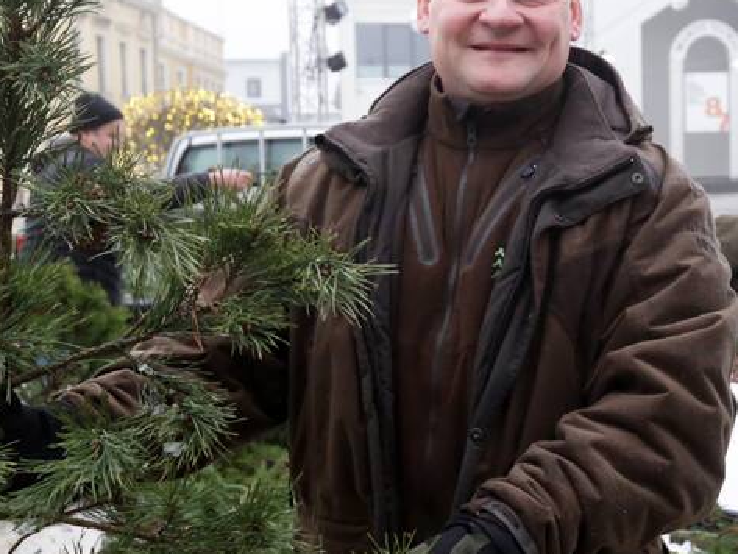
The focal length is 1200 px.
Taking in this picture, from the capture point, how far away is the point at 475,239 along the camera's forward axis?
5.49 ft

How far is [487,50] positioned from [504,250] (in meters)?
0.28

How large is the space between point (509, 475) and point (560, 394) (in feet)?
0.71

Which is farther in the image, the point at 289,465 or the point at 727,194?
the point at 727,194

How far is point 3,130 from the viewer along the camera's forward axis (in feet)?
4.21

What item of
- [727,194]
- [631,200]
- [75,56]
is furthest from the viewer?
[727,194]

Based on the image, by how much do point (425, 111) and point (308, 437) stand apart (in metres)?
0.52

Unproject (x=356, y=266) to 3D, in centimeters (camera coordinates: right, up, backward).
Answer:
(-1, 1, -142)

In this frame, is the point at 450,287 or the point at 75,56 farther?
the point at 450,287

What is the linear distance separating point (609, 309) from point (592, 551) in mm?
345

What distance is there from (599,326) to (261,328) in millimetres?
481

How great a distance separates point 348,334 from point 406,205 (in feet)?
0.70

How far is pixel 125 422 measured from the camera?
1.35 metres

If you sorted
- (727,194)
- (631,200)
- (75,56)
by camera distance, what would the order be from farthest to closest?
(727,194)
(631,200)
(75,56)

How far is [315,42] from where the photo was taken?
1971 cm

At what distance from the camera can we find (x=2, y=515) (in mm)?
1244

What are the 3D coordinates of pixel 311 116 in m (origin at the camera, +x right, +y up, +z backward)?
(-0.93, 2.64, -19.98)

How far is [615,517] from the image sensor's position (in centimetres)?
141

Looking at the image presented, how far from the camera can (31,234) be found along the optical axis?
143 centimetres

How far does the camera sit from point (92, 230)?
52.5 inches

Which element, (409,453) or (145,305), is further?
(409,453)

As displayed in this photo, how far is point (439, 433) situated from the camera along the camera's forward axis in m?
1.66

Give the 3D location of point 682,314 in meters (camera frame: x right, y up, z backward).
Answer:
(0.41, -0.05, -1.54)
